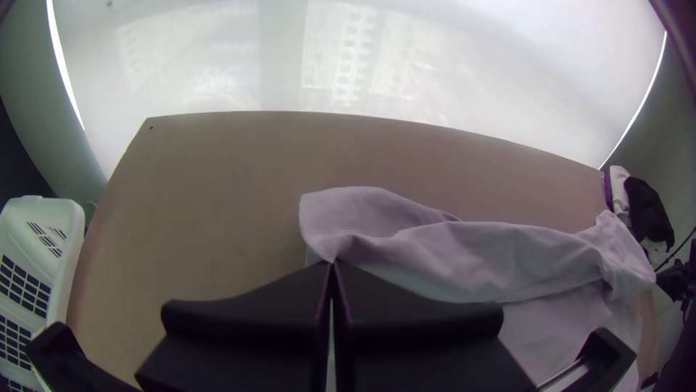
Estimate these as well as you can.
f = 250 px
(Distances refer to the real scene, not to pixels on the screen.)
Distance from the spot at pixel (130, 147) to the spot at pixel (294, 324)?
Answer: Roughly 33.1 cm.
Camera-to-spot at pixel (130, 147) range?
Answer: Roughly 23.8 cm.
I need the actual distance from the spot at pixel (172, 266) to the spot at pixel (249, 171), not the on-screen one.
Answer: Roughly 11.6 cm.
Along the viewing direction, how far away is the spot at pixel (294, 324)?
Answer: Roughly 3.8 cm.
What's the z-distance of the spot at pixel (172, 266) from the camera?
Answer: Roughly 16.9 cm.
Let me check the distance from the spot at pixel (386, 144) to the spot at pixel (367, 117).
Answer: Roughly 5.3 cm.
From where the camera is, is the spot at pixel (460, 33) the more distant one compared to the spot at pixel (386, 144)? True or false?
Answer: True.
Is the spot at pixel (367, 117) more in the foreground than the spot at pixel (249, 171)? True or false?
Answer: False.
